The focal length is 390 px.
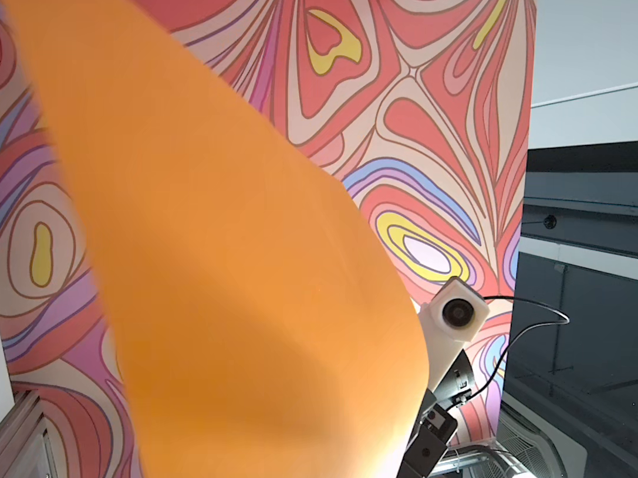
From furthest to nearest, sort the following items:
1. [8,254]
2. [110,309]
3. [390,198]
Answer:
1. [390,198]
2. [8,254]
3. [110,309]

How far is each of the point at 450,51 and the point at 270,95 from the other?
0.333 meters

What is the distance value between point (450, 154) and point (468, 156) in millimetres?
38

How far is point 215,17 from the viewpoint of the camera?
2.034ft

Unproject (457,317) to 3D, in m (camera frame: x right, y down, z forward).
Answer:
(0.102, 0.056, 0.293)

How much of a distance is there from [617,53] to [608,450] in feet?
5.498

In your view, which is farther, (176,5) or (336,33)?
(336,33)

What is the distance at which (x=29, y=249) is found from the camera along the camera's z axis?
58.2 cm

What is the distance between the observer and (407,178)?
2.426 feet

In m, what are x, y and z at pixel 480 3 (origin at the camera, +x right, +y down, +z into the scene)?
(0.283, -0.385, 0.744)

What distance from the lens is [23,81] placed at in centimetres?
56.1

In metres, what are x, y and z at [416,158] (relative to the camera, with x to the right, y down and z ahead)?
(0.176, -0.134, 0.740)

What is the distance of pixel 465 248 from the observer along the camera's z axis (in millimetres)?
791

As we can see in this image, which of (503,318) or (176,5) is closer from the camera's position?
(176,5)

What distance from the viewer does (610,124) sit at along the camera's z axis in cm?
177.9

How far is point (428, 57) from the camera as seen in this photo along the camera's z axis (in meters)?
0.726

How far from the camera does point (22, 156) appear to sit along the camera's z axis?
568mm

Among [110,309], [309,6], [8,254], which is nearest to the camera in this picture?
[110,309]

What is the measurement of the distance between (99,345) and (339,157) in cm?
50.2

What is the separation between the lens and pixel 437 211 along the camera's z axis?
765 mm

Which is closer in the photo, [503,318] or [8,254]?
[8,254]

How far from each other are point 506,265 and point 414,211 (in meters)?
0.240

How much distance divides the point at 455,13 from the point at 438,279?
44.5 centimetres
